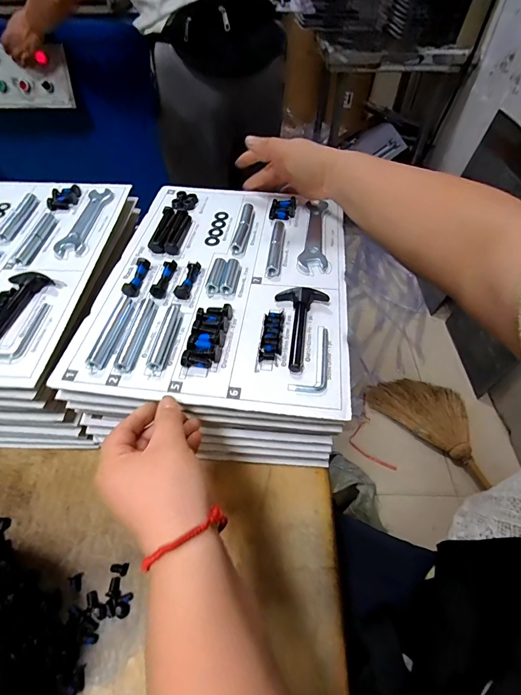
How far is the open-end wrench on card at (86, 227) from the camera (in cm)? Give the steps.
Endpoints: (107, 188), (60, 259)
Actual size ~ 11.9 cm
Size in pixels = sqrt((107 - 60)**2 + (259 - 188)**2) = 85 px
Focal length ~ 350 px
Distance = focal length * actual size / size in pixels = 350 * 11.9 / 85 = 49.0 cm
